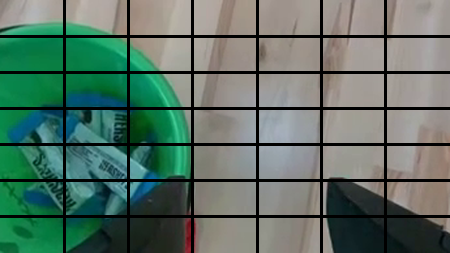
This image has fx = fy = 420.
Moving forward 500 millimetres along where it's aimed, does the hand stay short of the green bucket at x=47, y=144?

no

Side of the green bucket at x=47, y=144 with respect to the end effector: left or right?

left

